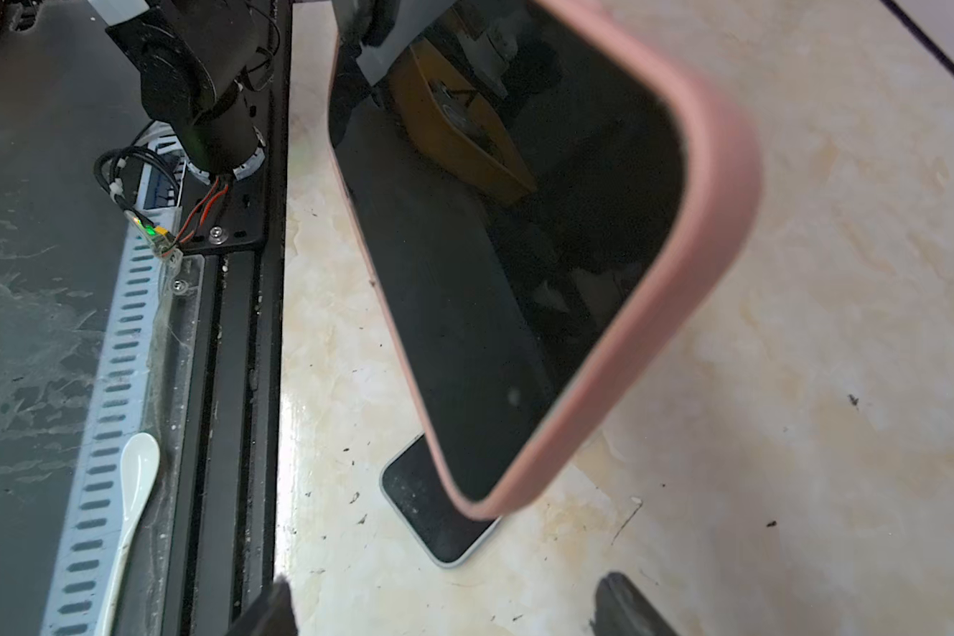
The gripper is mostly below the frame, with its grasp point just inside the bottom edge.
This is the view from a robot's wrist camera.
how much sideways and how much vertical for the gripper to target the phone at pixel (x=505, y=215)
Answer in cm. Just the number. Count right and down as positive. [+0.9, -6.9]
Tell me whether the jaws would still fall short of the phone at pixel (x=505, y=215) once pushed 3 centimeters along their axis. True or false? False
